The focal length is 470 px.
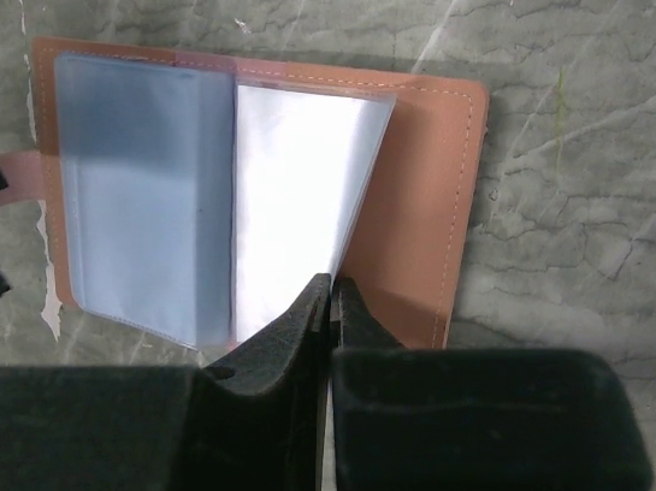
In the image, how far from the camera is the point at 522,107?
0.402 ft

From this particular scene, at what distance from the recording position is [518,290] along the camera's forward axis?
137 millimetres

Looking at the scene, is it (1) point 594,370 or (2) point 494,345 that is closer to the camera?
(1) point 594,370

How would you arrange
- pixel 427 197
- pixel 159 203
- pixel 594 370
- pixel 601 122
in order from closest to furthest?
pixel 594 370 → pixel 601 122 → pixel 427 197 → pixel 159 203

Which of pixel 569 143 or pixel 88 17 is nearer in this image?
pixel 569 143

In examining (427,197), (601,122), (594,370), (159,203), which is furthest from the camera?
(159,203)

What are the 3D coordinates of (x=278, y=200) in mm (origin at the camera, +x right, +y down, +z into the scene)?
(-16, -14, 151)

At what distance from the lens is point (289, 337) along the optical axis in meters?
0.10

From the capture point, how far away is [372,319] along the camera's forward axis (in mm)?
105

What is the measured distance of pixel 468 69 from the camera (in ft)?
0.41

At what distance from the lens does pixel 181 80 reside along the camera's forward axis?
143 millimetres

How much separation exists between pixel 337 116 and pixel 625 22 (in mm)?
76

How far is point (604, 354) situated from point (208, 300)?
0.412 feet

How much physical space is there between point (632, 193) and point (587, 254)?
0.02 meters

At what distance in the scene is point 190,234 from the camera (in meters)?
0.16

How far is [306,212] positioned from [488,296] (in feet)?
0.20

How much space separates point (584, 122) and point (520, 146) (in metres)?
0.02

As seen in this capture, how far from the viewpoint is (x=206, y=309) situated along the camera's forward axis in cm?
16.6

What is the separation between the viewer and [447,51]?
125 millimetres

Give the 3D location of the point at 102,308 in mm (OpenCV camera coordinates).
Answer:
(-85, 24, 183)

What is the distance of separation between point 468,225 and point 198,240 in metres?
0.09

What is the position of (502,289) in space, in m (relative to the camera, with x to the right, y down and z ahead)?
(0.052, 0.013, 0.139)

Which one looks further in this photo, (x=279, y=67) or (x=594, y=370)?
(x=279, y=67)
